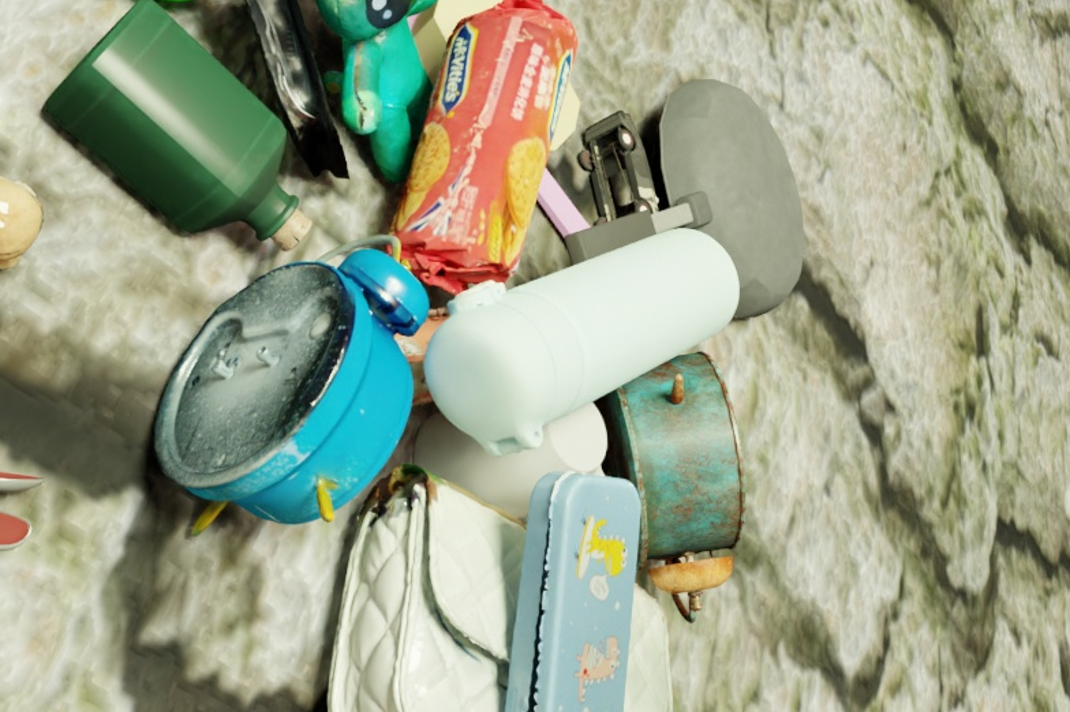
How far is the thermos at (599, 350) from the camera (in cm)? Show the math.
Opposite edges: (432, 398), (739, 289)
Real size across the view ≈ 16.3 cm
Apparent size = √((739 - 432)² + (398 - 289)²) = 326 px
Focal length ≈ 1250 px
Distance from the camera = focal length · real size / apparent size = 1250 · 16.3 / 326 = 62.5 cm
